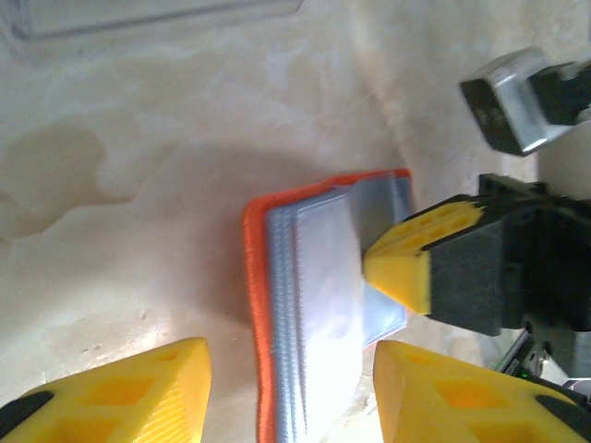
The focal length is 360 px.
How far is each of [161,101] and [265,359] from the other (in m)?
0.09

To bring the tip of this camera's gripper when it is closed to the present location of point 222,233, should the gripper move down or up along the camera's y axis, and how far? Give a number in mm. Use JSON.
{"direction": "up", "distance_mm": 31}

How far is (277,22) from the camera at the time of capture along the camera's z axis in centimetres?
14.5

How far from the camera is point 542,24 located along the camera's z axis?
333 mm

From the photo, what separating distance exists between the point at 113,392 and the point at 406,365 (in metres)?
0.06

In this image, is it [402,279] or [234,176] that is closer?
[234,176]

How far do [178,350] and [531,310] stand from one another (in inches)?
6.56

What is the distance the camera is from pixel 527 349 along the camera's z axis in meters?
0.41

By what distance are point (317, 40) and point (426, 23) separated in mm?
94

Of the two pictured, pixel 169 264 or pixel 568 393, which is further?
pixel 568 393

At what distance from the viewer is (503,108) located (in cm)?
15.6

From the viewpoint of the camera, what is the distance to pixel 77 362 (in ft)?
0.37

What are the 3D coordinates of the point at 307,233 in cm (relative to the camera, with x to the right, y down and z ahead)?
(0.6, 0.3, 12.8)

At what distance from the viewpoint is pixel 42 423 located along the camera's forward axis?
0.06 m

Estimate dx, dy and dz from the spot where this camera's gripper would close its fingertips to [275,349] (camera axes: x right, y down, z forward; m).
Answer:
(-0.006, 0.009, 0.031)

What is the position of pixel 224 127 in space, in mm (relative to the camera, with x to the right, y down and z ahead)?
(-24, -36, 136)

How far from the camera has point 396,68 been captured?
0.20 metres

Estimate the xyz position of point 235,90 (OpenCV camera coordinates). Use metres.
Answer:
(-0.020, -0.051, 0.137)

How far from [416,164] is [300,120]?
0.10 meters

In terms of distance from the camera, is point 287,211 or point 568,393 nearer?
point 287,211

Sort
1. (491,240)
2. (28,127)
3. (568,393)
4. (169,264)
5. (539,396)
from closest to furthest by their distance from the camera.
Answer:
1. (539,396)
2. (28,127)
3. (169,264)
4. (491,240)
5. (568,393)

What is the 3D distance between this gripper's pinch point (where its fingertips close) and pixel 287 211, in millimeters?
48

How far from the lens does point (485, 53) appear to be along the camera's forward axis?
266mm

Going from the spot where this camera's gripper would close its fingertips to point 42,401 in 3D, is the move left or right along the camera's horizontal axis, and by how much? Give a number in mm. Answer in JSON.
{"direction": "left", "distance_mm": 43}

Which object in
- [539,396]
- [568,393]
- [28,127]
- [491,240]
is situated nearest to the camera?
[539,396]

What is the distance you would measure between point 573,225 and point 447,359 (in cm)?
11.4

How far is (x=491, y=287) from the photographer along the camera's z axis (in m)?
0.16
